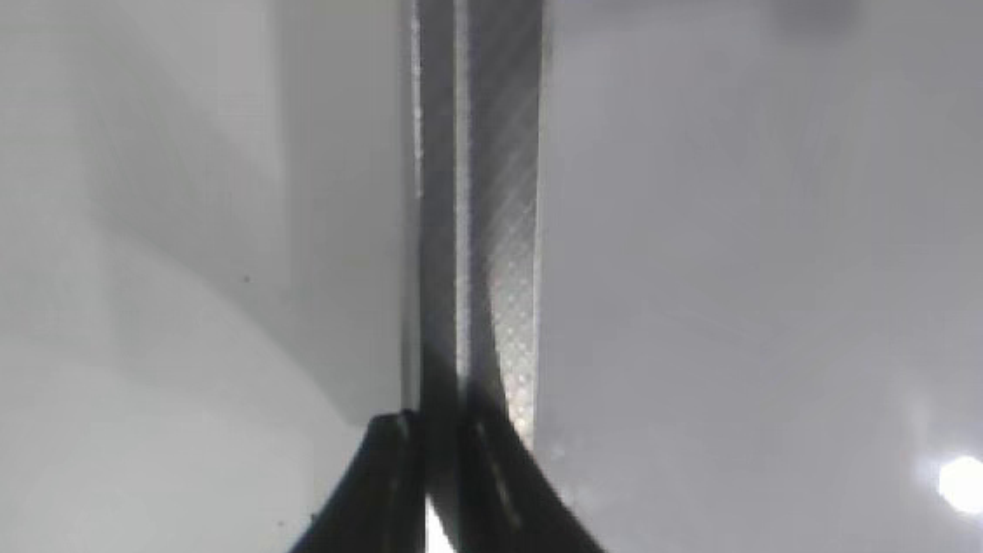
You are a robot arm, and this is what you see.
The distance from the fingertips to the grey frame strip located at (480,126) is 5 centimetres.
